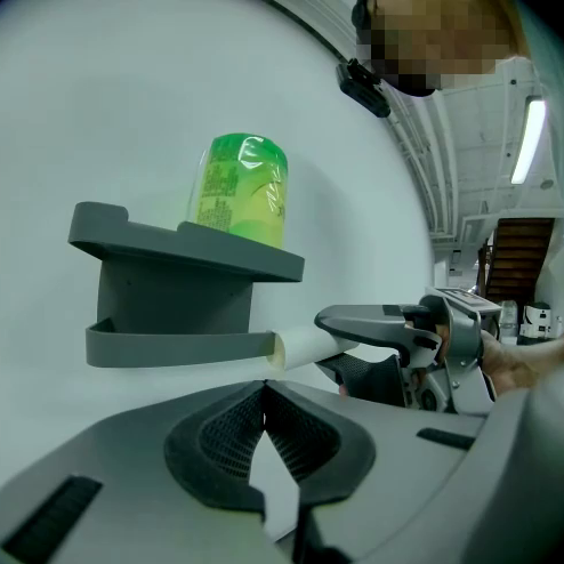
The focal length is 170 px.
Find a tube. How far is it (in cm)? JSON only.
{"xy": [303, 343], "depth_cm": 14.4}
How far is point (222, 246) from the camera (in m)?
0.101
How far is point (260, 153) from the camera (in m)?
0.115
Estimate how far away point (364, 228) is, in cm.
42.2
